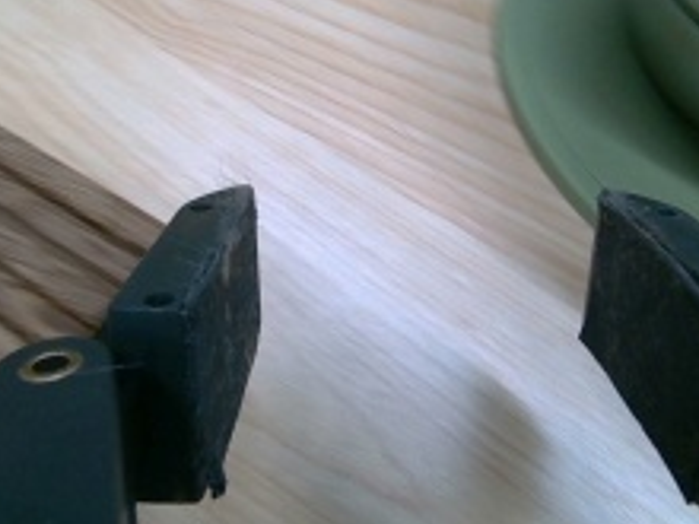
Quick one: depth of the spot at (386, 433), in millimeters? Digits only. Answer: 118
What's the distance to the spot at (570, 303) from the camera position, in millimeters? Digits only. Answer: 133
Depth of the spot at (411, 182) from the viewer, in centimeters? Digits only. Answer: 14
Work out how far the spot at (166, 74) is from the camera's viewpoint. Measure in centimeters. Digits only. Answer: 15
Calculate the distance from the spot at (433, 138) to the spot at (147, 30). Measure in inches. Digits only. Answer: 3
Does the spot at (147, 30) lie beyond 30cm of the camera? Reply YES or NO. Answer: NO
